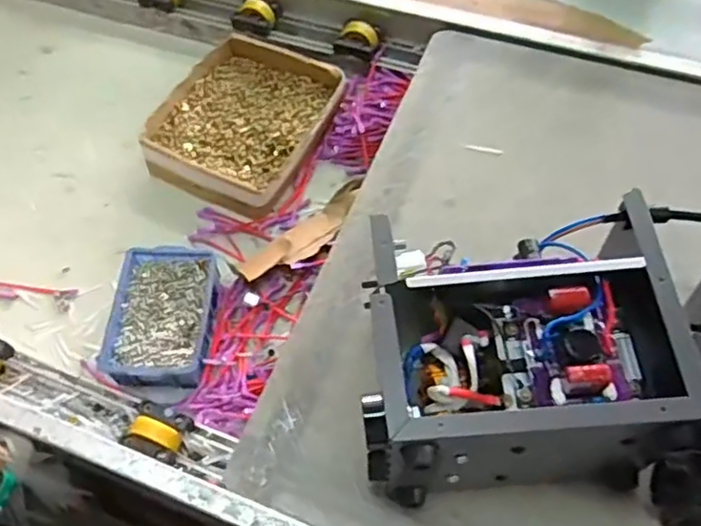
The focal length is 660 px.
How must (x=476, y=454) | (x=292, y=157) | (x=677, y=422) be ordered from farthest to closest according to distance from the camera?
(x=292, y=157) > (x=476, y=454) > (x=677, y=422)

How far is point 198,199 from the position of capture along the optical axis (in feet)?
2.633

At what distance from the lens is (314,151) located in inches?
31.75

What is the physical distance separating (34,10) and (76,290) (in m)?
0.509

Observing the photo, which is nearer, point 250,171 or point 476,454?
point 476,454

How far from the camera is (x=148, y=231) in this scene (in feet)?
2.520

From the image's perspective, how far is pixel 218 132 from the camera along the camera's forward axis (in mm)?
813

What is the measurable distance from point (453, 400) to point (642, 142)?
1.355ft

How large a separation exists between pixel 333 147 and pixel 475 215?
22.7 centimetres

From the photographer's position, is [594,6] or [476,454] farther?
[594,6]

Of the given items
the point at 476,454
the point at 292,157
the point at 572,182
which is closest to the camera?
the point at 476,454

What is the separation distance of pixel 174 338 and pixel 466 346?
0.333m

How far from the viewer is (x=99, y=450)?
1.820 feet

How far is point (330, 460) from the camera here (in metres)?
0.558

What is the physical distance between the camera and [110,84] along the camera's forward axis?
35.67 inches

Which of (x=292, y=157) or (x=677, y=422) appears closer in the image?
(x=677, y=422)

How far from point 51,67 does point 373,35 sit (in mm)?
458

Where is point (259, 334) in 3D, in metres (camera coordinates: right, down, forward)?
(-0.098, 0.077, 0.692)

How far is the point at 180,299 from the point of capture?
0.691 meters

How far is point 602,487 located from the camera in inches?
20.51

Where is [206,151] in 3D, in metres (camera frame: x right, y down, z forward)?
(-0.175, -0.134, 0.799)

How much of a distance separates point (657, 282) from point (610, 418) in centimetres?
10.6

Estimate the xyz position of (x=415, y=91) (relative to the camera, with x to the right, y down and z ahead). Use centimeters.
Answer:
(7.4, -19.8, 77.3)
